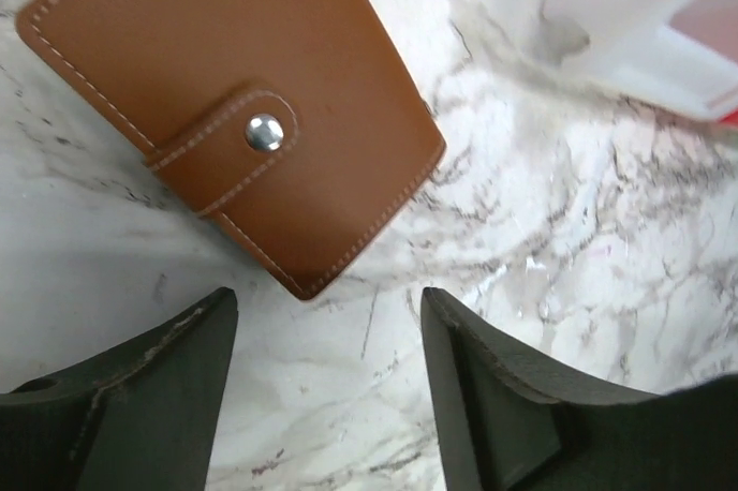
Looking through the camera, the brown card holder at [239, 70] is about 11.9 centimeters away.
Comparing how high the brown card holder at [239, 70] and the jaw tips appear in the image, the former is higher.
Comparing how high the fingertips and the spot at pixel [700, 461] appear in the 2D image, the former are higher.
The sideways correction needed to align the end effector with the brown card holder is 2.2 centimeters to the left.
